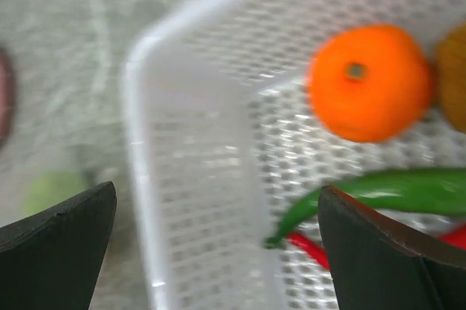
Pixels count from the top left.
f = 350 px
d(the basket at (228, 142), the orange at (370, 84))	13.1 cm
depth to the basket	30.2 cm
width of the orange at (370, 84) in scene	7.0 cm
